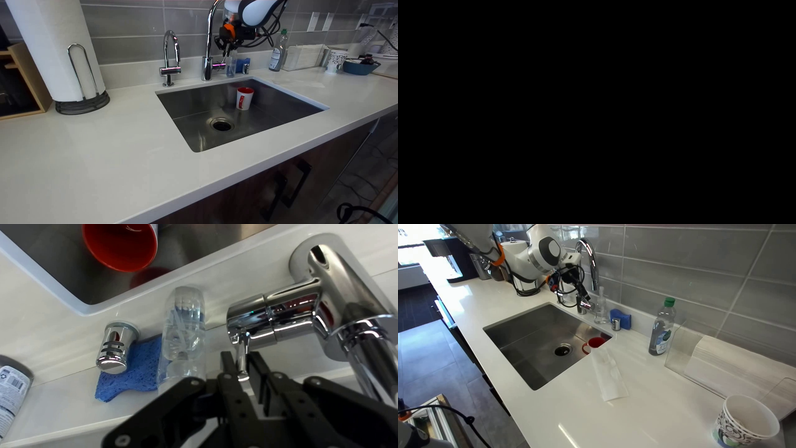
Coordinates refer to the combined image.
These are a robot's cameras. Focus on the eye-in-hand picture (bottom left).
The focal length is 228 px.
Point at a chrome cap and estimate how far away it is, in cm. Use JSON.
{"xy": [115, 348], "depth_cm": 27.3}
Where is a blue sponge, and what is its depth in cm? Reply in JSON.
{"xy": [142, 364], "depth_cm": 28.9}
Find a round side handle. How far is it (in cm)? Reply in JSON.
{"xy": [248, 317], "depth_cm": 19.7}
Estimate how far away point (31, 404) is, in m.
0.389
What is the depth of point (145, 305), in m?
0.276
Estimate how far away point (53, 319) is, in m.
0.293
